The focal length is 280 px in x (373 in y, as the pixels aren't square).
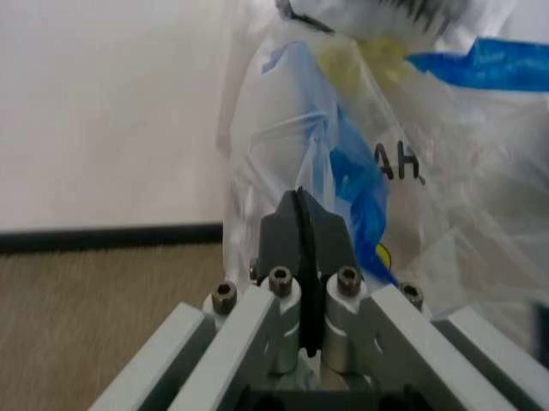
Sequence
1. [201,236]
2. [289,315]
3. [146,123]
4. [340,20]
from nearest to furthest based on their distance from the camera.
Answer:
[289,315]
[340,20]
[146,123]
[201,236]

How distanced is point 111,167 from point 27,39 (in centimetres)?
16.8

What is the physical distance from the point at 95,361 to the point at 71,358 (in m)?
0.039

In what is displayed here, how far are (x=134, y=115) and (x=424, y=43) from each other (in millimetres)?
413

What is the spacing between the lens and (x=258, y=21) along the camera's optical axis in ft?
1.093

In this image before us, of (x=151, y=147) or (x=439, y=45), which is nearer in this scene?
(x=439, y=45)

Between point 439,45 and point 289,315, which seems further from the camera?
point 439,45

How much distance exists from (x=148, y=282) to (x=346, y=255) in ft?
1.799

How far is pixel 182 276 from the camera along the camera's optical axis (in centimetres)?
58.2

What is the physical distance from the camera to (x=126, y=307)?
1.736 ft

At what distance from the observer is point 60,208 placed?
1.642 ft

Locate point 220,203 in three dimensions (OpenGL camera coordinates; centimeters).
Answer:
(-11.0, 0.5, -56.7)

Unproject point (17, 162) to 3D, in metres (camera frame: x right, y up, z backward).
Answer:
(-0.402, 0.052, -0.431)

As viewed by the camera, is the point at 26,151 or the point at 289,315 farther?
the point at 26,151

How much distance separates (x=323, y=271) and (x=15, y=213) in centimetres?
61.9

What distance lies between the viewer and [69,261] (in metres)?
0.549

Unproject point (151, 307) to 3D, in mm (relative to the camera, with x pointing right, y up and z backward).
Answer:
(-240, -147, -538)

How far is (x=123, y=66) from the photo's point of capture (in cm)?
37.4

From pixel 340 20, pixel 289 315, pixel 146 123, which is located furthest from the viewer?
pixel 146 123

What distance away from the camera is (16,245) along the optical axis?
52.8 cm

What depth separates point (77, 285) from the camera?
1.742 feet

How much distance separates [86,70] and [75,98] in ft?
0.132

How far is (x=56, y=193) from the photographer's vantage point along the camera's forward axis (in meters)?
0.478
